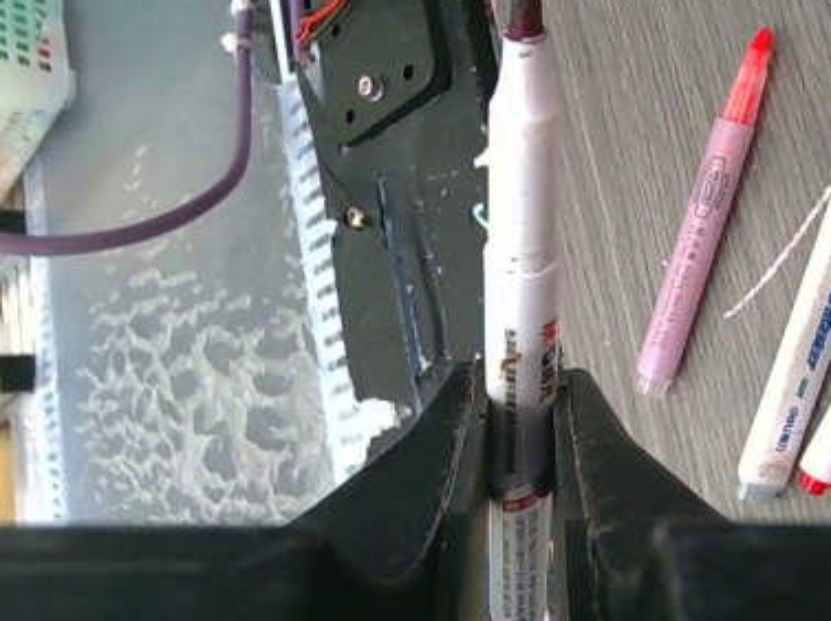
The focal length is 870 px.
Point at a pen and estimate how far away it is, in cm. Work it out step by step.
Location: (715, 188)
Opposite edges: (648, 394), (765, 29)
Size in pixels = sqrt((765 - 648)^2 + (394 - 29)^2) = 383 px
Actual size: about 10.6 cm
Depth = focal length * actual size / size in pixels = 870 * 10.6 / 383 = 24.1 cm
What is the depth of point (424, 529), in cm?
7.8
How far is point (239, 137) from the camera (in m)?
0.41
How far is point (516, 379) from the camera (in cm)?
11.7
